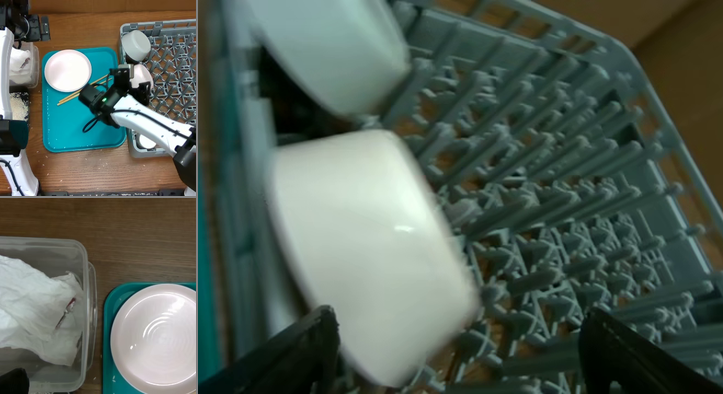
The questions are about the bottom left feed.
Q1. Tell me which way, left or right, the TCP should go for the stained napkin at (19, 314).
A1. left

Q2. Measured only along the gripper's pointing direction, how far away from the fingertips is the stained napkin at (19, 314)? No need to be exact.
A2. 0.18 meters

